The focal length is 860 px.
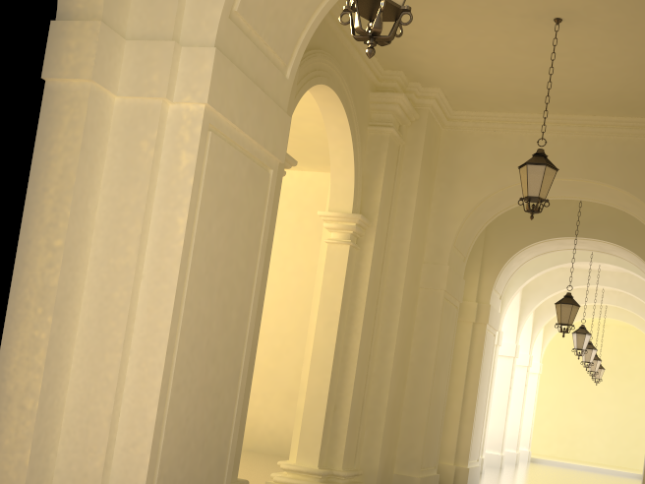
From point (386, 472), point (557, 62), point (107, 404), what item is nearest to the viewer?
point (107, 404)

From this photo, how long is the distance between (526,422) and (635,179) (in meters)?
21.9

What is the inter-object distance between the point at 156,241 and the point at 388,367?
7.52 metres

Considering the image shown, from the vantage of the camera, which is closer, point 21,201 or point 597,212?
point 21,201

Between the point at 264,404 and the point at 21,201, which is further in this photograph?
the point at 264,404

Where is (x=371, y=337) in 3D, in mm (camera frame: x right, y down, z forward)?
(756, 1493, 13333)

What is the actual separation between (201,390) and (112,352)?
2.70ft

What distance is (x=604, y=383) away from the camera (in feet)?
125

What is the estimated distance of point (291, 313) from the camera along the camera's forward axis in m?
20.1

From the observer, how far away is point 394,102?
13340mm

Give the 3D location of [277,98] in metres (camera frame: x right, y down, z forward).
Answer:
(-0.38, -1.23, 7.76)

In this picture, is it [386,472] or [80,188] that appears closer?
[80,188]

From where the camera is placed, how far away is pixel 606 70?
40.0 feet

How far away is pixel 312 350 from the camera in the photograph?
12.7 m

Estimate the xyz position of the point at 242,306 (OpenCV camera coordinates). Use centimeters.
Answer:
(-68, 55, 737)

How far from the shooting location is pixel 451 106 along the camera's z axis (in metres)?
14.6

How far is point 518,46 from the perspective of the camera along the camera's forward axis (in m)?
11.9

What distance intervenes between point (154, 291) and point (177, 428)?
105cm

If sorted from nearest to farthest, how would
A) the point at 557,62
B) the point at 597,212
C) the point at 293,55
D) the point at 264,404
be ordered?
the point at 293,55, the point at 557,62, the point at 597,212, the point at 264,404

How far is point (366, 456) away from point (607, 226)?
319 inches

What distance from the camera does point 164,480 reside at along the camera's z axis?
250 inches

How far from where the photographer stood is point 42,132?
654 cm

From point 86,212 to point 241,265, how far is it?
1.39 m
